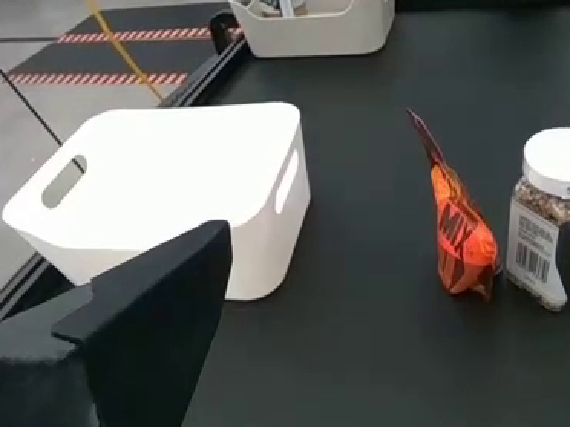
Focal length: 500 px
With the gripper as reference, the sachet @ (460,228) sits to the right.
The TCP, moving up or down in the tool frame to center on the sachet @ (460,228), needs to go 8.4 centimeters down.
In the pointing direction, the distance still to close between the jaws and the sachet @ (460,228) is 17.3 centimeters.
